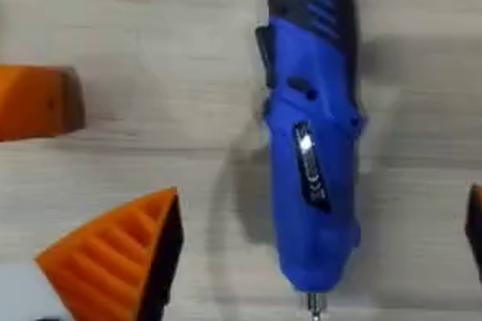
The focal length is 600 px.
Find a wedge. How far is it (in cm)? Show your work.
Position in the image: (12, 103)
Endpoints: (13, 64), (13, 140)
Span in the image = 140 − 64 = 76 px
Physical span ≈ 4.0 cm
Distance from the camera = focal length × physical span / span in the image = 600 × 4.0 / 76 = 31.6 cm
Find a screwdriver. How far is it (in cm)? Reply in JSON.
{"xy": [312, 133], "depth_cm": 31.8}
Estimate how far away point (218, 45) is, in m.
0.355
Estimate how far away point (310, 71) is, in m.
0.317
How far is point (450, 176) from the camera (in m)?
0.361
